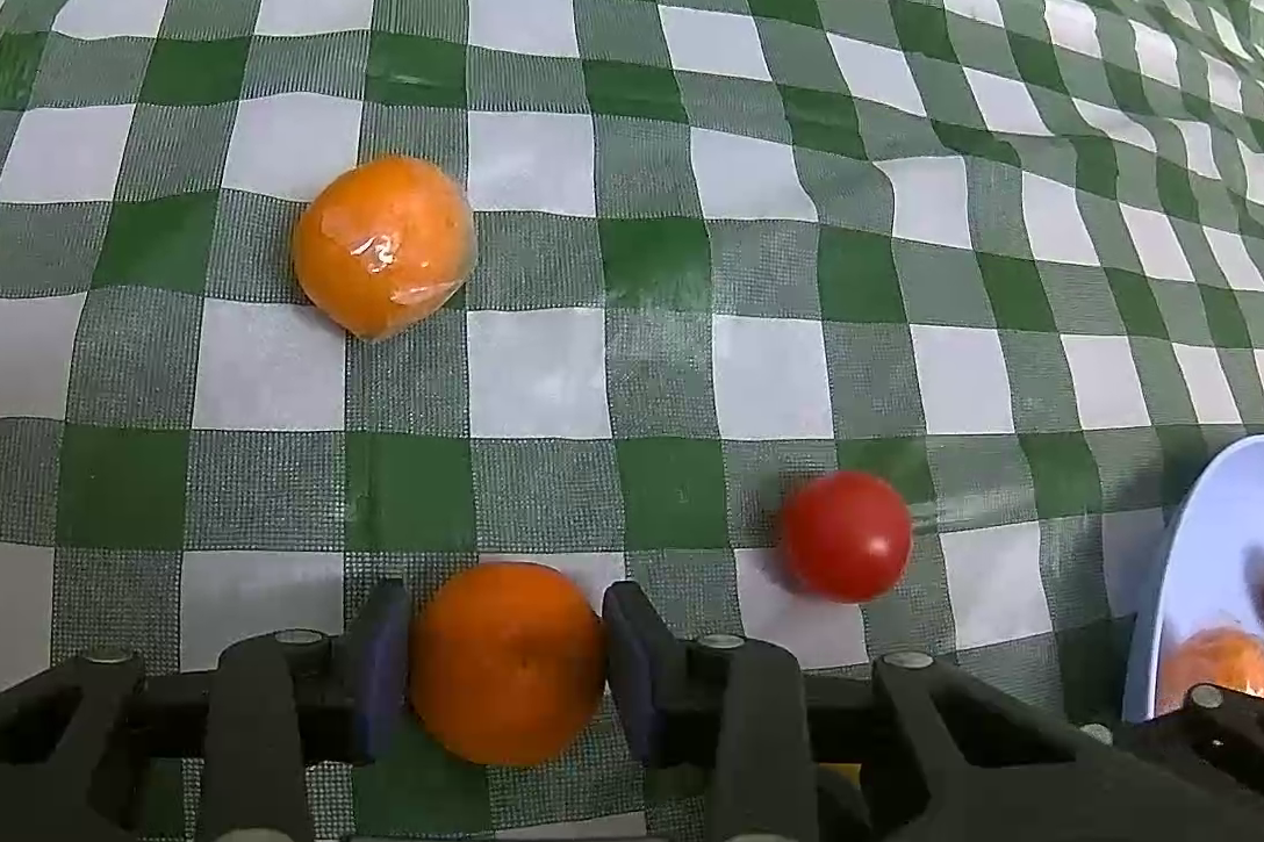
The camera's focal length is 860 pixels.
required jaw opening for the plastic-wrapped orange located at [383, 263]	40 millimetres
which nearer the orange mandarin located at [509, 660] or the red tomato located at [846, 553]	the orange mandarin
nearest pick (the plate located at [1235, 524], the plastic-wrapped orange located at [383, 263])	the plastic-wrapped orange
